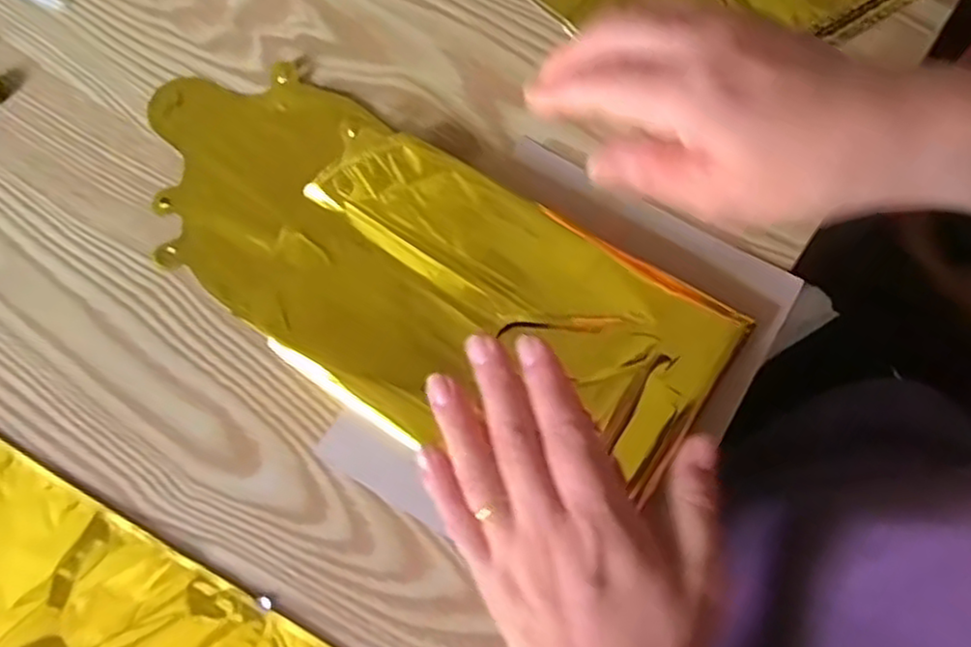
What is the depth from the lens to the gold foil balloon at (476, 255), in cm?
35.1
